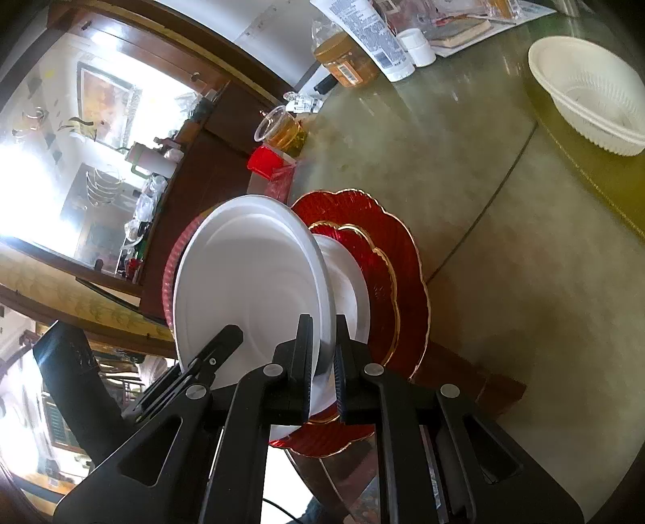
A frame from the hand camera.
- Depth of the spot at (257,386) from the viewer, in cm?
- 7.0 centimeters.
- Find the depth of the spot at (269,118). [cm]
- 36.6 centimeters.
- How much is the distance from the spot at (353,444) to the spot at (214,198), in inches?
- 42.4 inches.
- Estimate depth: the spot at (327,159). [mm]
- 326 millimeters.
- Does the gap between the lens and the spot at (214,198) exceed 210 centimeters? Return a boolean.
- False
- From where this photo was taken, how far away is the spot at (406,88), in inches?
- 10.3 inches.
